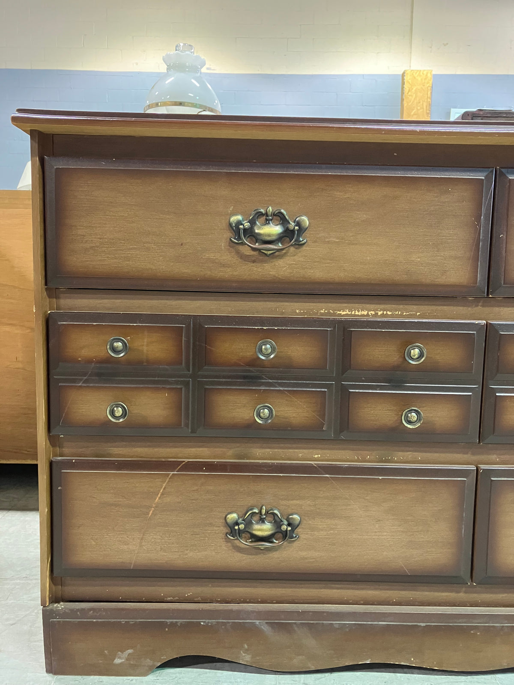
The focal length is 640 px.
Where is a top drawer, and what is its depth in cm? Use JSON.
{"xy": [206, 257], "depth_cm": 89.2}
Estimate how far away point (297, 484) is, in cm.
91.9
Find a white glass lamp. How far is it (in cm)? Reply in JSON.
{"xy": [183, 85], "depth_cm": 129.1}
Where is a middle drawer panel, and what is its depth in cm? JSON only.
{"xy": [264, 377], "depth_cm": 90.3}
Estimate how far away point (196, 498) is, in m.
0.92
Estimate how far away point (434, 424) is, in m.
0.91
